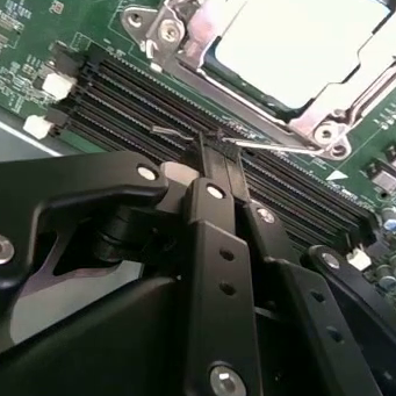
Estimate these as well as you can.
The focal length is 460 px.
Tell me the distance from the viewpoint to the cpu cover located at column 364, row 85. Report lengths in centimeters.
~16 centimeters
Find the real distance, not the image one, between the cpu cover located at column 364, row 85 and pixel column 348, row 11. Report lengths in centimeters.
~3 centimeters
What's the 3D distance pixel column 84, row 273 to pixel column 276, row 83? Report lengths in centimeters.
~10 centimeters
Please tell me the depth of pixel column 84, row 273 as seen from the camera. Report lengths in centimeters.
~11 centimeters
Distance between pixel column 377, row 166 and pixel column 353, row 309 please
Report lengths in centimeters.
~9 centimeters
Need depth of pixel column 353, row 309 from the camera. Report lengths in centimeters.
~11 centimeters
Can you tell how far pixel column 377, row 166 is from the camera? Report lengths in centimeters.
~19 centimeters
